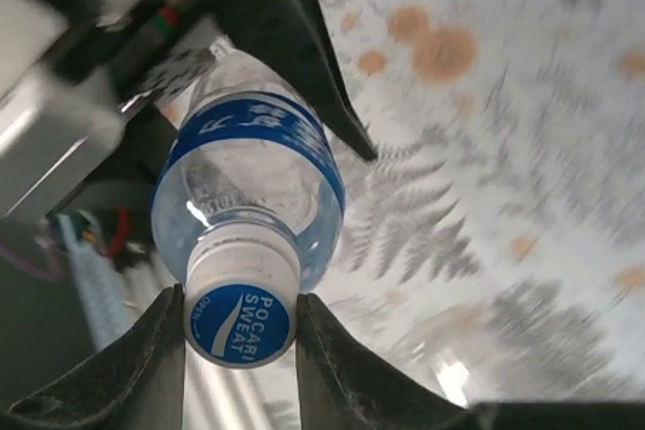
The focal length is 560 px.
The straight-line distance between the gripper tips and the blue label near x=240, y=323 is 0.03 metres.
The depth of the white cap is 0.14 metres.
Right now, the blue-labelled bottle is 0.04 metres from the gripper tips.
